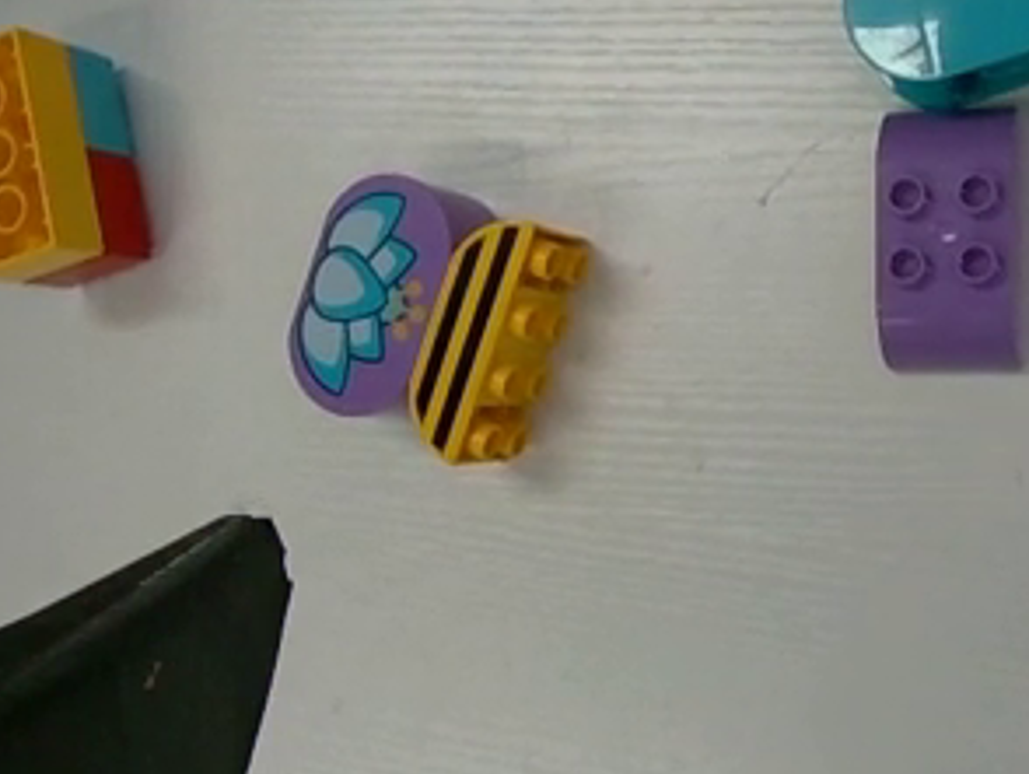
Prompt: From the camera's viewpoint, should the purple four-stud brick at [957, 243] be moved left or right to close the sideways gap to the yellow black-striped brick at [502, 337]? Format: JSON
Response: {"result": "left"}

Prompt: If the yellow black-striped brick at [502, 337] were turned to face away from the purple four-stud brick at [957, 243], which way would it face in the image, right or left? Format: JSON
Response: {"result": "left"}

